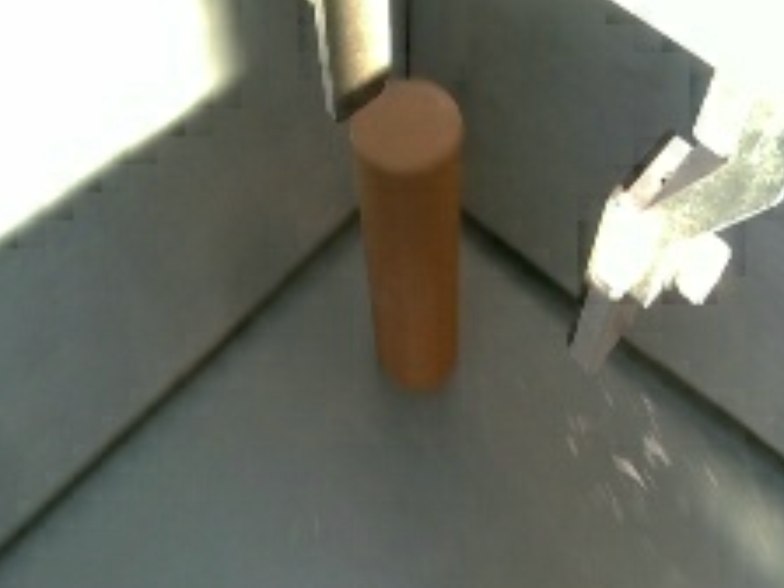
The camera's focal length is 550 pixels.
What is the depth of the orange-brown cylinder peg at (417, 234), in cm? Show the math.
Physical size ≈ 3.4 cm
Edge pixels: (365, 234), (456, 234)
Size in pixels = 456 - 365 = 91 px
Distance = focal length × physical size / size in pixels = 550 × 3.4 / 91 = 20.5 cm
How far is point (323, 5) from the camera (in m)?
0.114
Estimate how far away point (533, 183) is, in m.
0.285
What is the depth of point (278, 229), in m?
0.288
